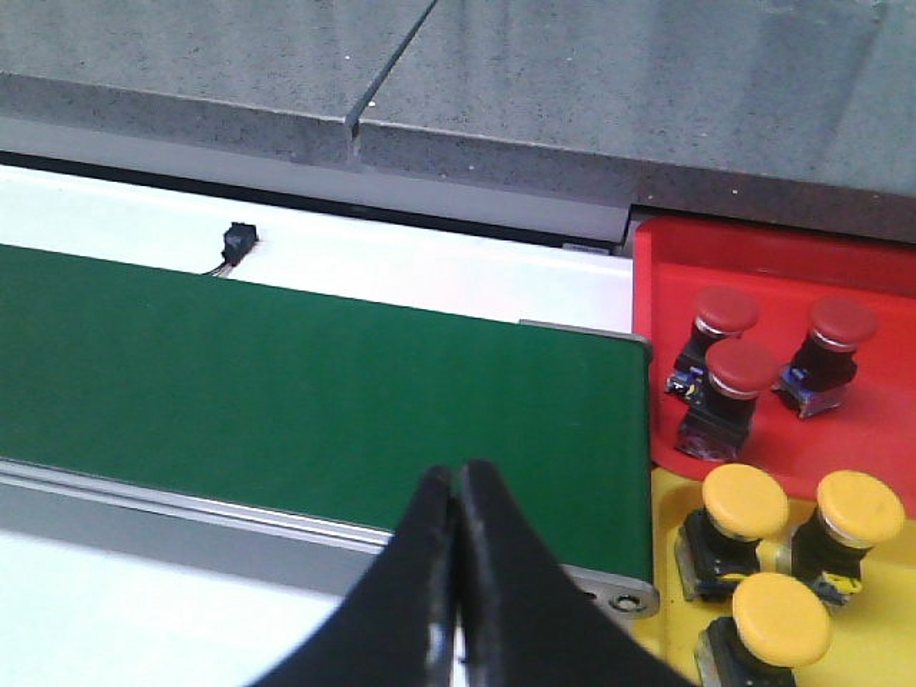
Between the yellow tray at pixel x=873, y=647 and the yellow button at pixel x=780, y=619, the one that comes first in depth is the yellow button.
From the image, the width of the red button at pixel x=726, y=308 is estimated at four centimetres.
Measured from the camera, the farther of the red button at pixel x=726, y=308 and the red tray at pixel x=787, y=268 is the red tray.
